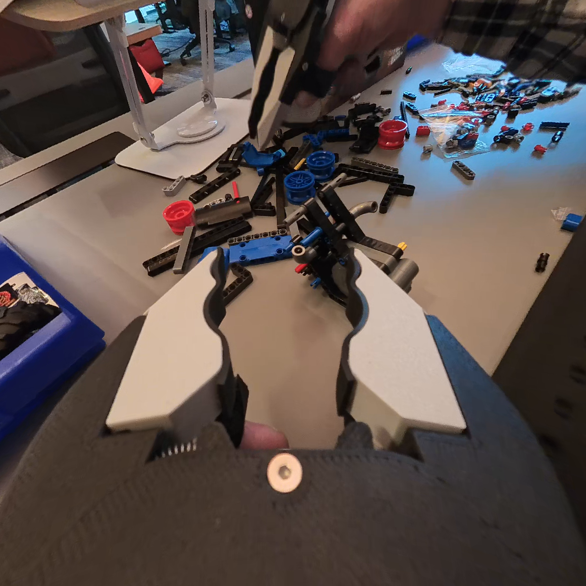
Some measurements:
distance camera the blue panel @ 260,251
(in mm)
That's 238mm.
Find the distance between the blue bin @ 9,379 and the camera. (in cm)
Somewhere near 14.9cm.
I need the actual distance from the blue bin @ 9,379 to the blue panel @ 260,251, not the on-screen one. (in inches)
It comes to 6.9in.
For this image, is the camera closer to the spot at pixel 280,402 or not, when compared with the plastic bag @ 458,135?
Yes
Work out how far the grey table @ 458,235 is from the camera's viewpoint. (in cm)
Depth: 23.1cm.
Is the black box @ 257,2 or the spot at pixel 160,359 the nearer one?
The spot at pixel 160,359 is closer.
